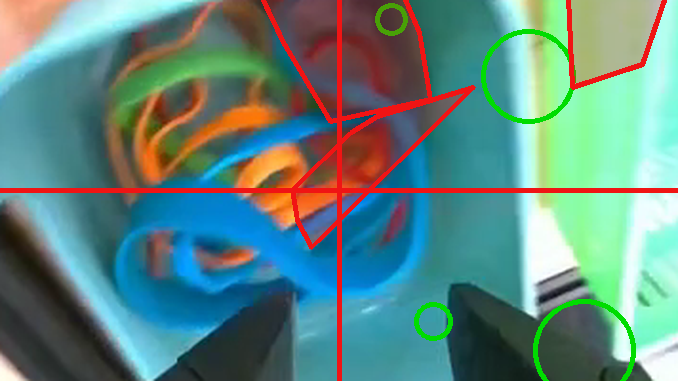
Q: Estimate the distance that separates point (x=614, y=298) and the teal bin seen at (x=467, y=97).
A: 89 millimetres
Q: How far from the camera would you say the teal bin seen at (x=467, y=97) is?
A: 143 millimetres
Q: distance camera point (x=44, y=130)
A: 133 millimetres
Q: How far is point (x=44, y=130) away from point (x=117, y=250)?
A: 38 millimetres
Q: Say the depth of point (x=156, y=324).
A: 166 millimetres
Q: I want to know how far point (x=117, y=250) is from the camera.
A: 157 millimetres
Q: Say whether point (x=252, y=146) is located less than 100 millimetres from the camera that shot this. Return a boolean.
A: false
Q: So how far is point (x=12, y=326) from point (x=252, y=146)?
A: 85 millimetres
